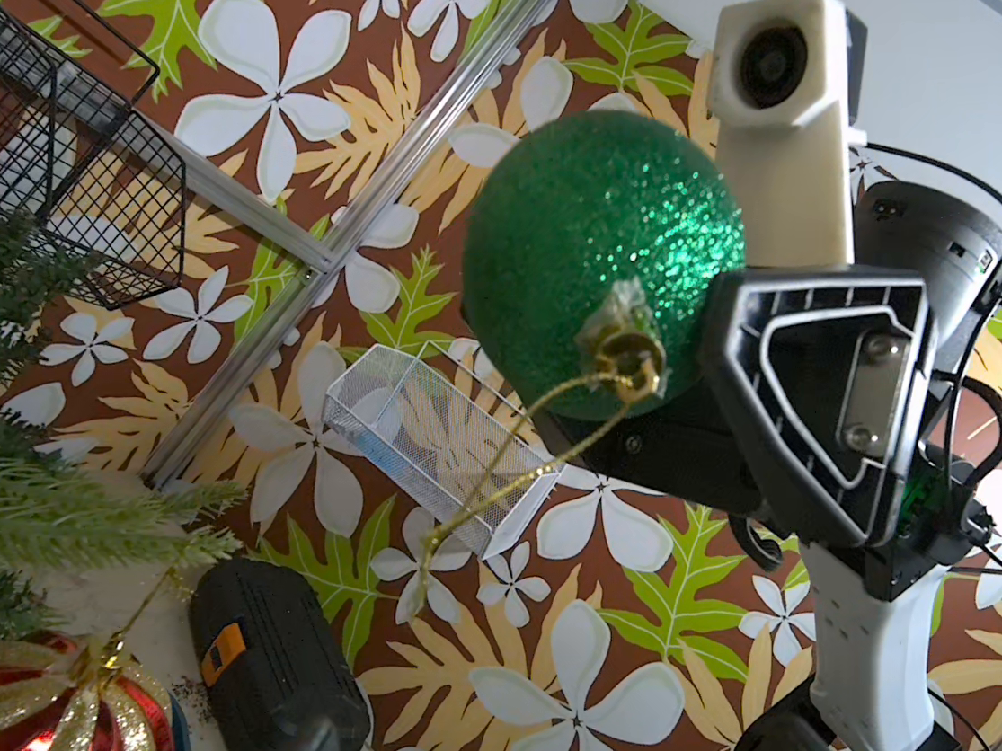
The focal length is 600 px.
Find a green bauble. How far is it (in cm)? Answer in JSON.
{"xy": [607, 203], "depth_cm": 10.2}
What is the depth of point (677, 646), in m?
0.752
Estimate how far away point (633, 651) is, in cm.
76.2
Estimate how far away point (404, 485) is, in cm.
72.5
